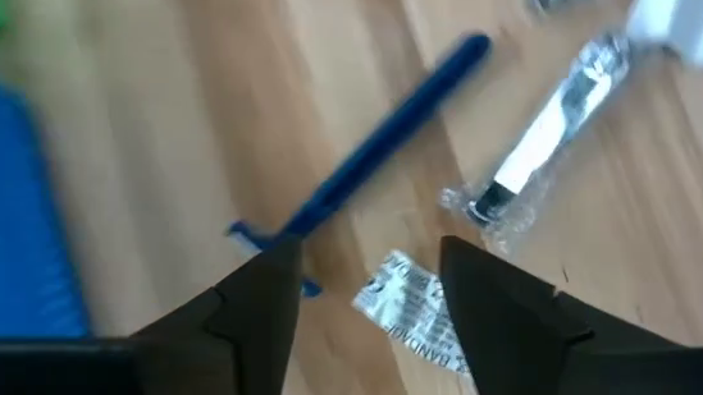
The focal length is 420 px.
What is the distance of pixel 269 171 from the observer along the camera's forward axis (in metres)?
0.16

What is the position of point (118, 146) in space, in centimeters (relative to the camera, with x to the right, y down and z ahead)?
(-9.8, -2.2, 16.9)

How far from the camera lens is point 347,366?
16.0cm

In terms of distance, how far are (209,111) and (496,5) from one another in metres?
0.12

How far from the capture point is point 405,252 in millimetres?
157

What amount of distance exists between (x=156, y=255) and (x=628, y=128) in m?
0.18

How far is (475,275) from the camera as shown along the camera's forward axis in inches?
3.39

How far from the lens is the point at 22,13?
17.3 cm

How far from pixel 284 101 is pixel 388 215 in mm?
60

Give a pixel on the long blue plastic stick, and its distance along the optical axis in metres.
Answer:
[371,166], 0.153 metres

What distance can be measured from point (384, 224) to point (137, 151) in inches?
4.18

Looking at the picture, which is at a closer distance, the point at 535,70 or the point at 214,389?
the point at 214,389

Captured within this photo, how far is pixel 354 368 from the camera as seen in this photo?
16.0 centimetres

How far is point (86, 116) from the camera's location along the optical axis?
0.560 ft

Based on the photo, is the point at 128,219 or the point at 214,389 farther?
the point at 128,219

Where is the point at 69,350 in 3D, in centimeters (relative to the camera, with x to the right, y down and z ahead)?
(-2.4, 1.3, 3.4)

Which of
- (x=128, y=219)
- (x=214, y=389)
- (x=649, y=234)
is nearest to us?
(x=214, y=389)

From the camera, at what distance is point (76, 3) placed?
17.1cm
